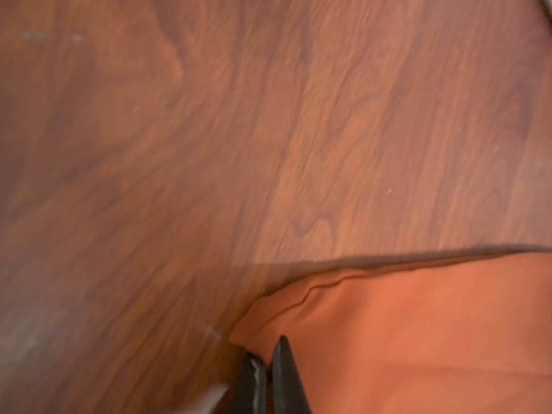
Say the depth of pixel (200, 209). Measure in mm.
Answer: 83
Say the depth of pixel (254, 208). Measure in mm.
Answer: 92
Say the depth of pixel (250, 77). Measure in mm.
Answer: 89
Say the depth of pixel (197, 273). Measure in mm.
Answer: 83
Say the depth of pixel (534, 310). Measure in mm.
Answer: 192
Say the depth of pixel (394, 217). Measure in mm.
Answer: 126
